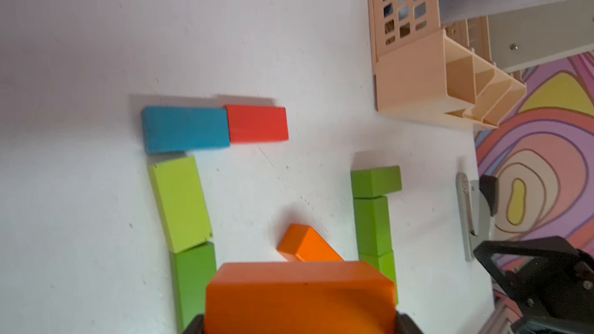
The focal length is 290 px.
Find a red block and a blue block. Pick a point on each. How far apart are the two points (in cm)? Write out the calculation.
Red block: at (257, 125), depth ≈ 24.7 cm
Blue block: at (177, 130), depth ≈ 20.5 cm
Gap across the image ≈ 5.2 cm
Depth gap = 24.7 - 20.5 = 4.2 cm
Straight-line distance = sqrt(gap across the image^2 + depth gap^2) = sqrt(5.2^2 + 4.2^2) = 6.7 cm
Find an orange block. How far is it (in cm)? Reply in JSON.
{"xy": [299, 321], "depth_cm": 9.2}
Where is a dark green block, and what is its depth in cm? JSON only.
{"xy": [373, 181], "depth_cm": 32.1}
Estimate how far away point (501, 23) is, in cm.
42.8
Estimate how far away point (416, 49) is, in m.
0.34
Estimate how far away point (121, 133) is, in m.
0.20
